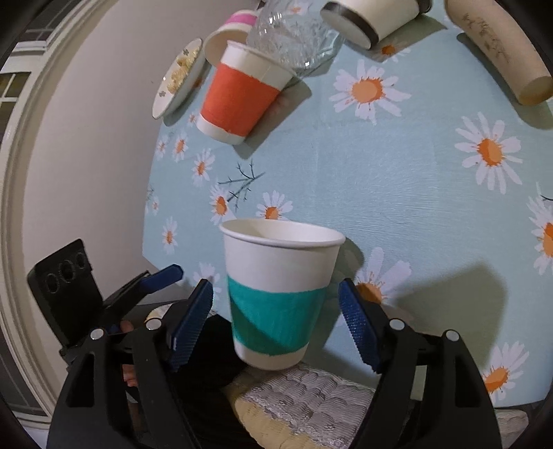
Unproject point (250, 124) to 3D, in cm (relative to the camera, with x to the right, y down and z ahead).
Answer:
(-2.2, -10.0, 18.3)

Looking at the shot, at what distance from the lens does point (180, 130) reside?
33.2 cm

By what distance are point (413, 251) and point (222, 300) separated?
19.6 centimetres

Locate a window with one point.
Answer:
(10, 86)

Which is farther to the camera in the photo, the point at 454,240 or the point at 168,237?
the point at 168,237

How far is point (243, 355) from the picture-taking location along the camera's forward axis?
4.99 inches

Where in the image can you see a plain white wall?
(93,137)

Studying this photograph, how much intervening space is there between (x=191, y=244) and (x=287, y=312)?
0.200 m

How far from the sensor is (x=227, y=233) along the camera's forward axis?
110mm

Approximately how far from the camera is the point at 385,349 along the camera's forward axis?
6.3 cm

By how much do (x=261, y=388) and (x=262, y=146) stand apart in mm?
428

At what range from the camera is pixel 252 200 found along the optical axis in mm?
201

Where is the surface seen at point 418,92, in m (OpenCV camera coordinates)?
(0.104, -0.100, 0.102)

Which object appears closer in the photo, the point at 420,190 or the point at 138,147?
the point at 420,190

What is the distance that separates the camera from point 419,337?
0.223ft

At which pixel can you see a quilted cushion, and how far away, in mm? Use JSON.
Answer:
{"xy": [304, 397], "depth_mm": 320}

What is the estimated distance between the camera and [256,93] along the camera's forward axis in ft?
0.500

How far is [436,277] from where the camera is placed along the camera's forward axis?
9.9cm

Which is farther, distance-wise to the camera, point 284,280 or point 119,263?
point 119,263

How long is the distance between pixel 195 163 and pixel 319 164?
0.643ft
